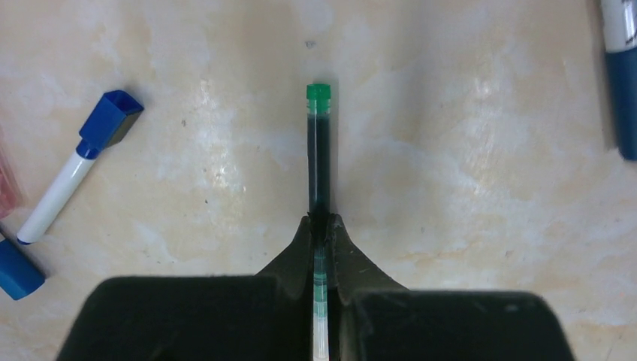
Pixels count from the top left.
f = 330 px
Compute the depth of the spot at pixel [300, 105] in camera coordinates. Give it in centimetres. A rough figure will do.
13

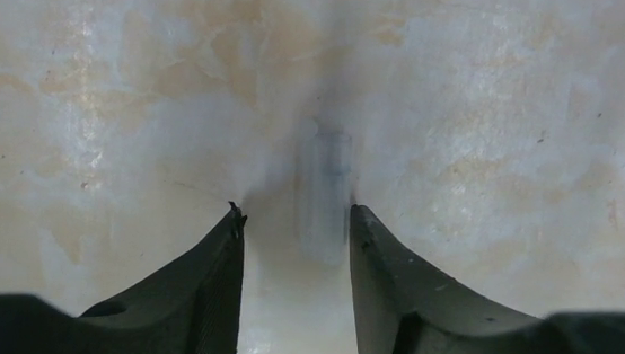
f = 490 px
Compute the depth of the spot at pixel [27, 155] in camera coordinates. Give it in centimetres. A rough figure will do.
14

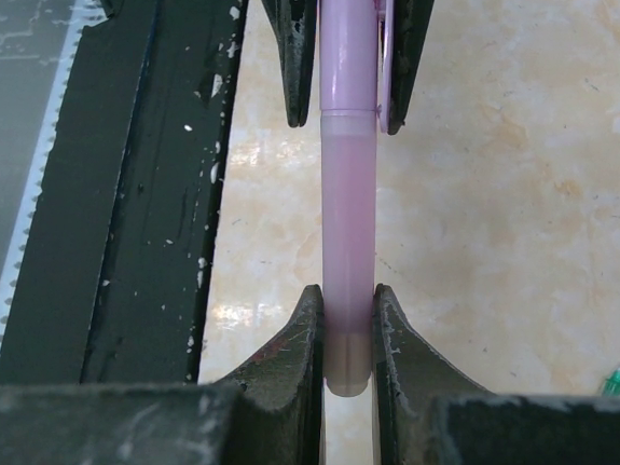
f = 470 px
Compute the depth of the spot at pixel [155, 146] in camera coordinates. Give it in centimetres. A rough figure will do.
32

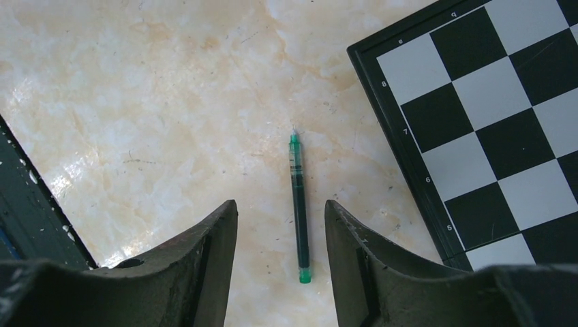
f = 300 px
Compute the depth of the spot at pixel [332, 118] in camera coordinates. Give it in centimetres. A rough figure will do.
23

